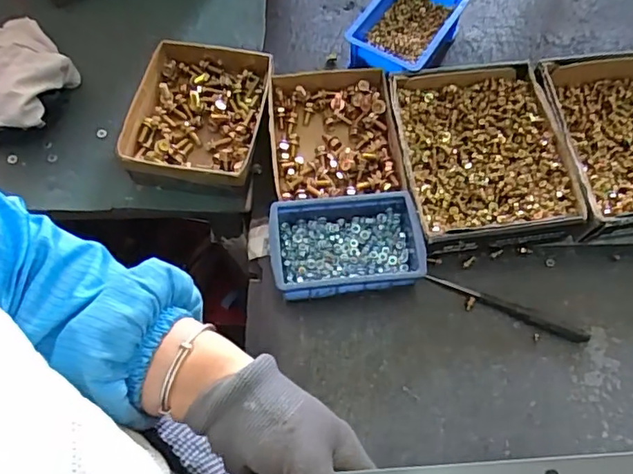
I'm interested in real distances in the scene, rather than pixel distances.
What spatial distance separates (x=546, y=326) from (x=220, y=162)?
15.11 inches

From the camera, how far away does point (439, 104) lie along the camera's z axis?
1.994ft

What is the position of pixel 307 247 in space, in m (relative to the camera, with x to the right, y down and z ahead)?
(-0.009, 0.010, 0.553)

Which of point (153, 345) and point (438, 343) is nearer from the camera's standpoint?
point (153, 345)

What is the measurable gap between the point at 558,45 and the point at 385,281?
427 mm

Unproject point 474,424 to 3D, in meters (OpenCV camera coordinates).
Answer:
(0.149, 0.177, 0.499)

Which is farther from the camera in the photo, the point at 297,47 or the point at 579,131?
the point at 297,47

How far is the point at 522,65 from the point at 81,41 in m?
0.607

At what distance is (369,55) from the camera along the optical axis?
2.049ft

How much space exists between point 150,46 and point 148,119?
0.194 meters

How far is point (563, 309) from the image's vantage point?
0.544 metres

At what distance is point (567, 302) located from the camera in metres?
0.546

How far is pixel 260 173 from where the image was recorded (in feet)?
2.012

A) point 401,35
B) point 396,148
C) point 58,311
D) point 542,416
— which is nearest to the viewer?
point 58,311

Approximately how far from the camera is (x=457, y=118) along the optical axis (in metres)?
0.611

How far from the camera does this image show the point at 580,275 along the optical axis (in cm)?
55.9

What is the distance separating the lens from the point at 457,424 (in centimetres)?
49.9

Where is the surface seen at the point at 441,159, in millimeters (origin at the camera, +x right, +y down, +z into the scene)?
(141, -88, 595)

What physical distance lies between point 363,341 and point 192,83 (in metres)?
0.375

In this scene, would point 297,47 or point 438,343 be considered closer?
point 438,343

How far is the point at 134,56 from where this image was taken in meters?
0.768

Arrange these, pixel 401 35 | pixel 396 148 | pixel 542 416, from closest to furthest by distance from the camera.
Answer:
pixel 542 416 < pixel 396 148 < pixel 401 35

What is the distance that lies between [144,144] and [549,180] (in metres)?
0.447
